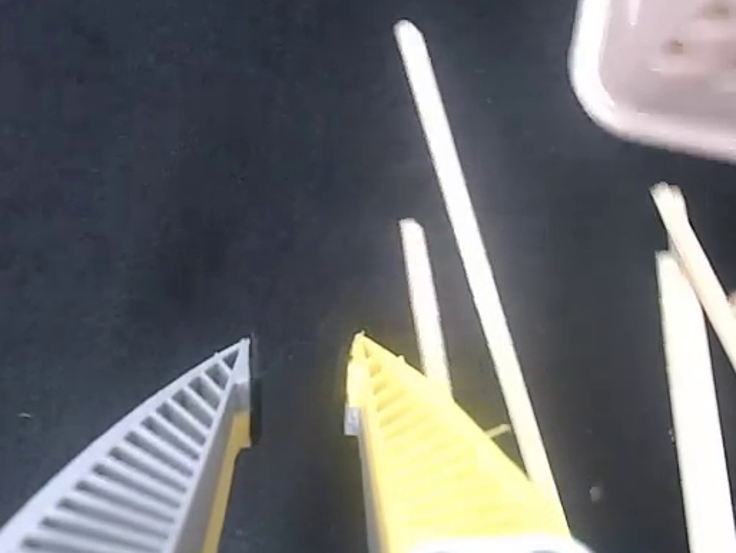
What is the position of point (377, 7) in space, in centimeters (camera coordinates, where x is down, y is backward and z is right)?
(-7.7, -18.6, 0.3)

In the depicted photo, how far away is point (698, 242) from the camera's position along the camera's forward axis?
179 millimetres

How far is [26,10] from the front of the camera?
179 mm

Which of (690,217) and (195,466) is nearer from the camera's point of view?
(195,466)

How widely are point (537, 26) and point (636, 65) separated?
0.036 meters

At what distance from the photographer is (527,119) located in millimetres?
182

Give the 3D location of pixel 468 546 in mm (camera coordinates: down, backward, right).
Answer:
(32, -79, 12)

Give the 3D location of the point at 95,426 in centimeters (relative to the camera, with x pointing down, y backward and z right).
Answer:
(3.7, -15.6, -6.7)

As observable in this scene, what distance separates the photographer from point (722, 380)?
6.75 inches

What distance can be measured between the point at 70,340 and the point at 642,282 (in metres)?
0.147

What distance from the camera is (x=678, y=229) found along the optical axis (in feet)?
0.586

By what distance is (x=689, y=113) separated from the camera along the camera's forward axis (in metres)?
0.172

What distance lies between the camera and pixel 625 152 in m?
0.182

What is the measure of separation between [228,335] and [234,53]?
0.261ft

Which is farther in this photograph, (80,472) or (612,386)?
(612,386)

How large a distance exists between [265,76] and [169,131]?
0.031 m

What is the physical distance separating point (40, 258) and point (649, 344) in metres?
0.158

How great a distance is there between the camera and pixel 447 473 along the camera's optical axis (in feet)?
0.313

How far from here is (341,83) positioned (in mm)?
181

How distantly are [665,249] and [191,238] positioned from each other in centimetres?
12.4

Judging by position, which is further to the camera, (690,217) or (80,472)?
(690,217)
